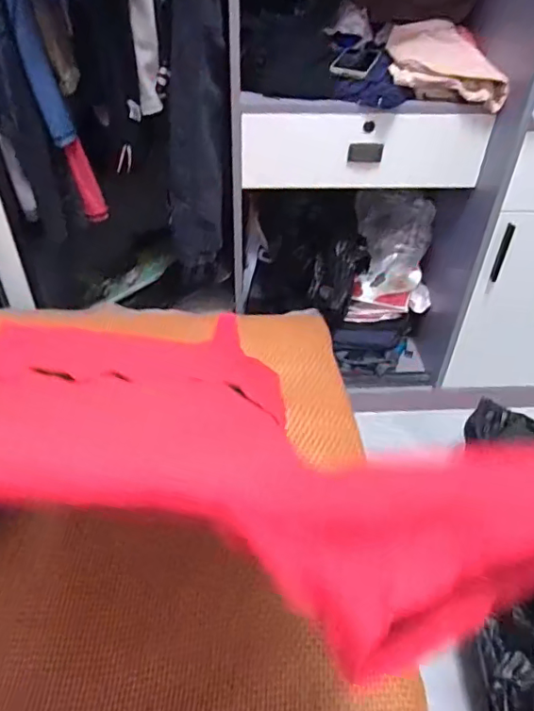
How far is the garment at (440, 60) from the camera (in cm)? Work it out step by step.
Edge pixels: (387, 52), (506, 76)
Actual size: about 24.4 cm
Size in pixels = sqrt((506 - 387)^2 + (76 - 52)^2) = 121 px
Focal length: about 530 px
Depth = focal length * actual size / size in pixels = 530 * 24.4 / 121 = 106.9 cm
